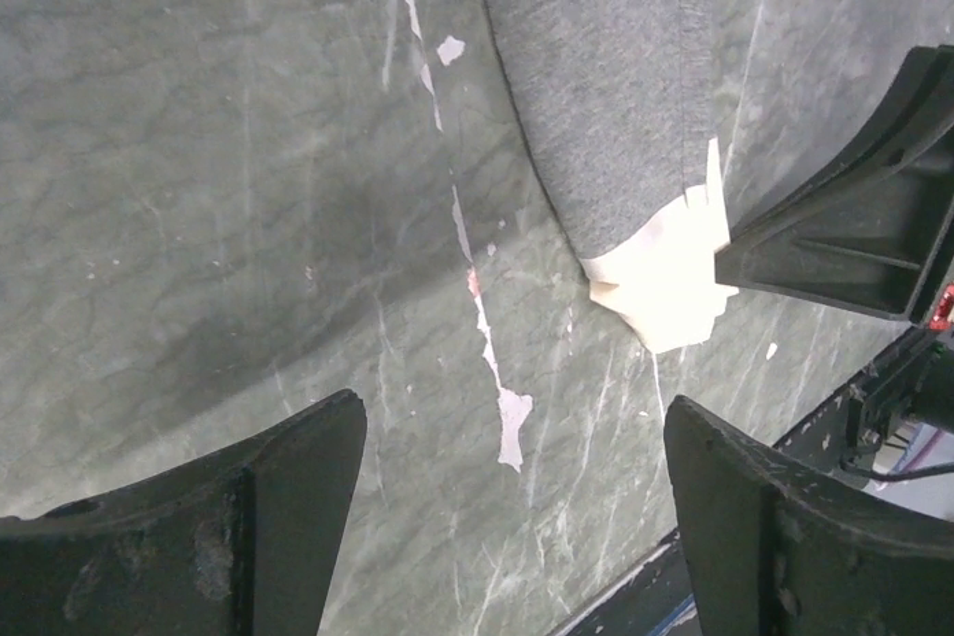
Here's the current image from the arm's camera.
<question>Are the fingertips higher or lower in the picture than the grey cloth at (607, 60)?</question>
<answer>Lower</answer>
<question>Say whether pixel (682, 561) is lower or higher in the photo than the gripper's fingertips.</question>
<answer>Lower</answer>
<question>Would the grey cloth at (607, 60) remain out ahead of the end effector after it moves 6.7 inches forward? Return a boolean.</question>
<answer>False</answer>
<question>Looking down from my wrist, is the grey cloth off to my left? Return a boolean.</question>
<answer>False</answer>
